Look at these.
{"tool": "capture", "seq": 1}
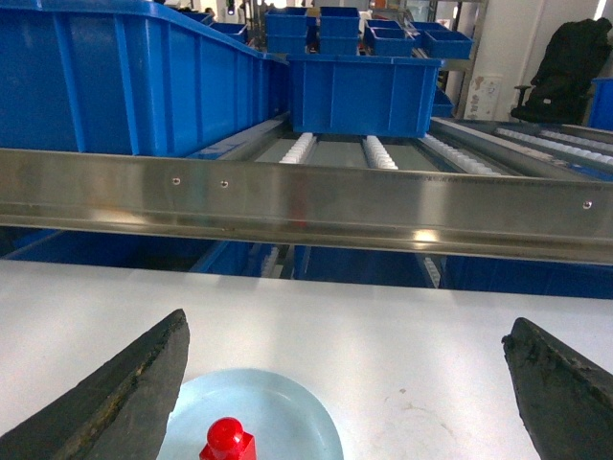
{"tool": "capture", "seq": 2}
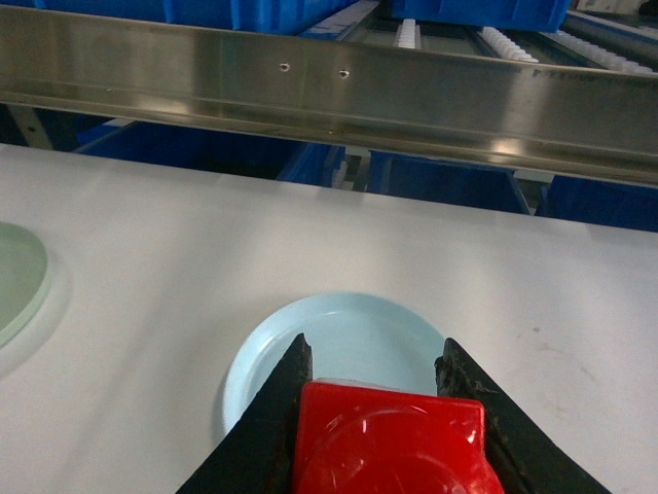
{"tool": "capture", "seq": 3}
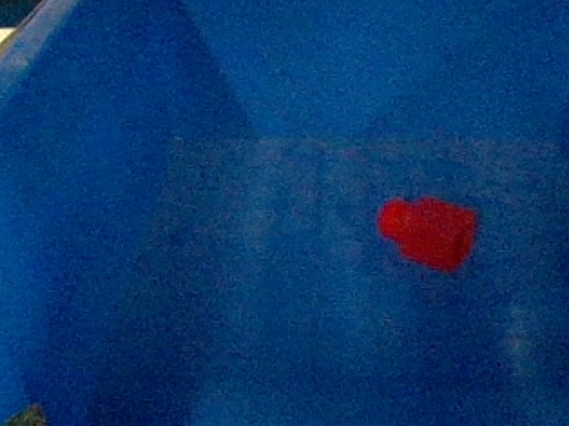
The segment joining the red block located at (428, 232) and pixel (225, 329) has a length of one hundred forty millimetres.
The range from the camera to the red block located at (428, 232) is four hundred fifty-six millimetres.
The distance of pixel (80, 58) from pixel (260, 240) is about one hundred seventy-five millimetres.
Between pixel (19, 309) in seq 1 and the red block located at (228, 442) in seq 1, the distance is three hundred sixty-seven millimetres.
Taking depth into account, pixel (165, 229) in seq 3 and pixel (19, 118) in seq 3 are two hundred ten millimetres apart.
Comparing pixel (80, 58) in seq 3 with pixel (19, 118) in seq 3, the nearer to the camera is pixel (19, 118) in seq 3.
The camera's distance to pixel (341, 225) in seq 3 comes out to five hundred ten millimetres.
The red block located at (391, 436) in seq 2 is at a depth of sixty-five millimetres.
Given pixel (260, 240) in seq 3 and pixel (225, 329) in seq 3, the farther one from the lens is pixel (260, 240) in seq 3.
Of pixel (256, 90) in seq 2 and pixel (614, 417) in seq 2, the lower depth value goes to pixel (614, 417) in seq 2.
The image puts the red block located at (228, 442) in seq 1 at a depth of two hundred seventy-three millimetres.
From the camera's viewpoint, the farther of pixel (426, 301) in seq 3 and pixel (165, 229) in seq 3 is pixel (165, 229) in seq 3.
